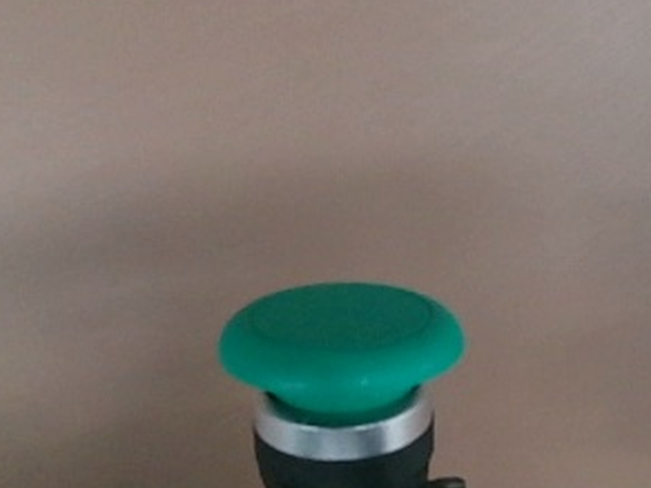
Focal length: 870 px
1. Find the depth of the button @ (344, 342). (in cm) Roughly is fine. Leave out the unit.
13
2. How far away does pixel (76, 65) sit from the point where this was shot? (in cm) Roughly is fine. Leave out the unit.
27
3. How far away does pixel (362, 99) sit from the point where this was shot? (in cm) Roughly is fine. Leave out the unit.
26
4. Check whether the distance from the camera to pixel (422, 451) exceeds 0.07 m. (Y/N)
Y
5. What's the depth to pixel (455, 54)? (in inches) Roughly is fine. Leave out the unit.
10
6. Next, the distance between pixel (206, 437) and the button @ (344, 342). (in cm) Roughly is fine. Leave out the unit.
16
